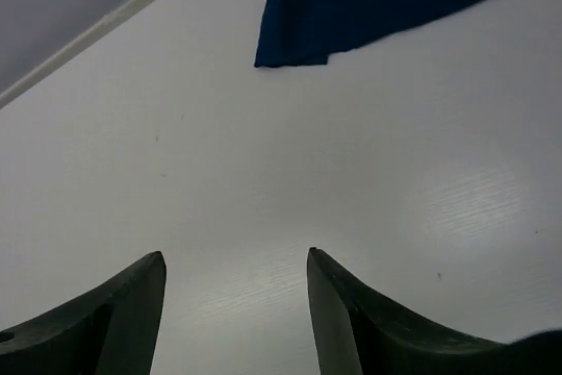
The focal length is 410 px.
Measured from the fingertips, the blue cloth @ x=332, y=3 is 38 cm away.
